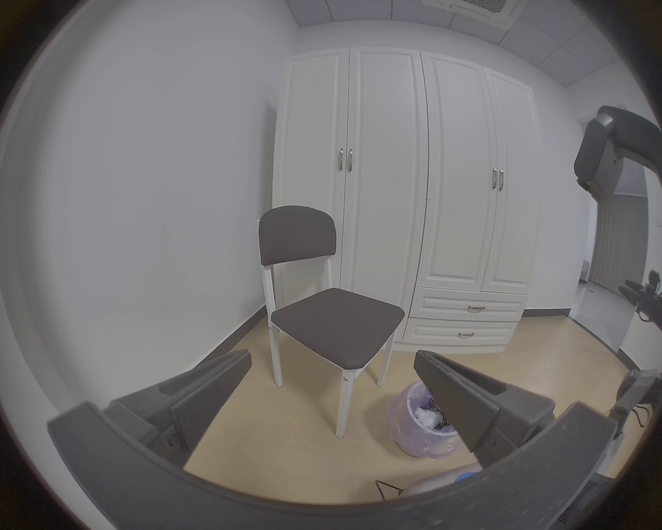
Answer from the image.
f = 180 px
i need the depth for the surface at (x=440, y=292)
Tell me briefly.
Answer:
Maybe 0.855 metres.
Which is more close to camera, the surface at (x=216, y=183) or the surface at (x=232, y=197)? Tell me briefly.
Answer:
Closer: the surface at (x=216, y=183)
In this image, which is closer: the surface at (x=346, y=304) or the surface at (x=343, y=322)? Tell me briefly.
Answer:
Should be the surface at (x=343, y=322).
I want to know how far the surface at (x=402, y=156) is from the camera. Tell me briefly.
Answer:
Estimated at 0.733 metres.
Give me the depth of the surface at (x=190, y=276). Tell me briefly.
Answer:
The camera is 0.673 metres from the surface at (x=190, y=276).
